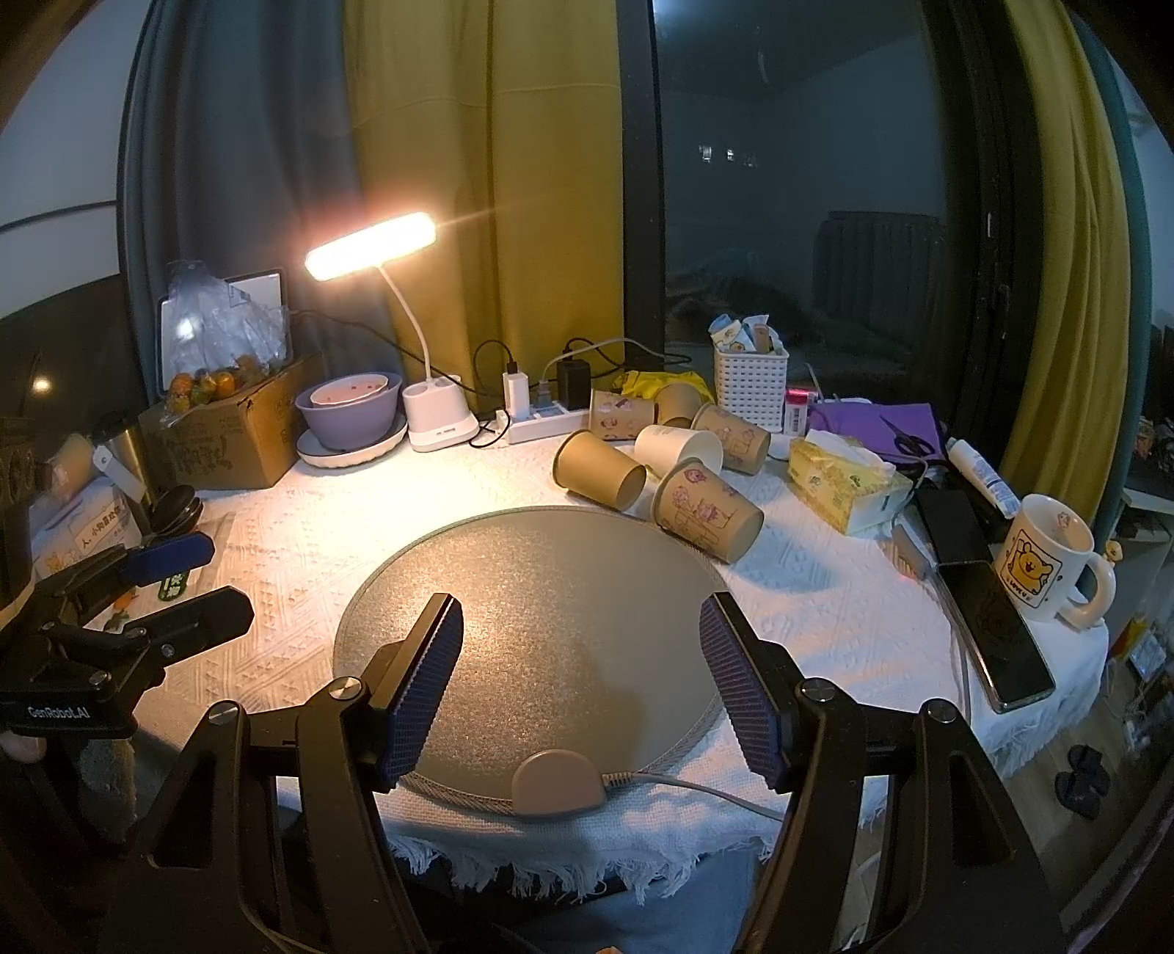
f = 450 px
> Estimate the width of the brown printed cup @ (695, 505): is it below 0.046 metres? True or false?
False
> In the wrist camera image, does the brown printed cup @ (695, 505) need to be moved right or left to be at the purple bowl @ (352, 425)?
Left
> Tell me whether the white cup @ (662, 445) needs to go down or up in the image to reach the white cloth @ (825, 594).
Down
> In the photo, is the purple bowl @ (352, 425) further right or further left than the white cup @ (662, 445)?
Left
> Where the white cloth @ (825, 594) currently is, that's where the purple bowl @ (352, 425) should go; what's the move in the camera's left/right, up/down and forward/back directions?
Right: 0.512 metres / down: 0.168 metres / back: 0.226 metres
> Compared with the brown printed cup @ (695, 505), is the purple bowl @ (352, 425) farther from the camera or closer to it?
Farther
